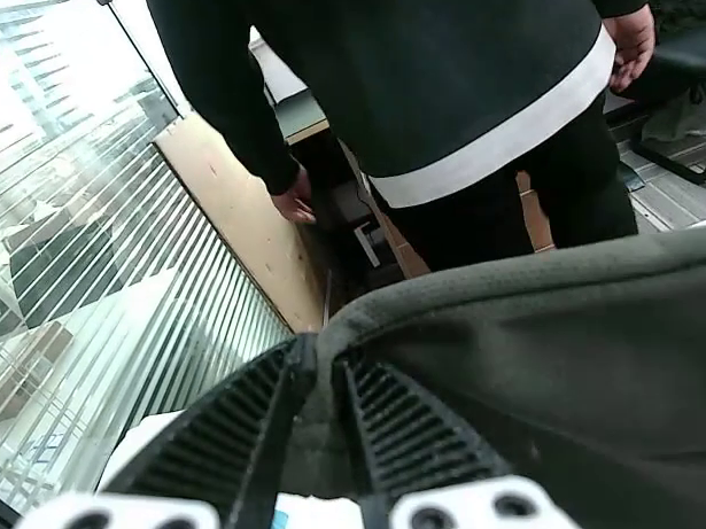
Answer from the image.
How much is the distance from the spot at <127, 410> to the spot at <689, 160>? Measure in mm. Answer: roughly 1971 millimeters
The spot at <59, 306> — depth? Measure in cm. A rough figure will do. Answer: 84 centimeters from the camera.
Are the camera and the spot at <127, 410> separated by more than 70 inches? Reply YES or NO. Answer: NO
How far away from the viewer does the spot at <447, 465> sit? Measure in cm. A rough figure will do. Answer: I'd estimate 9 centimeters.
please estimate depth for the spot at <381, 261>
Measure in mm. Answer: 2142 millimeters from the camera.
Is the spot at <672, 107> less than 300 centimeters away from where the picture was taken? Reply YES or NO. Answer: YES
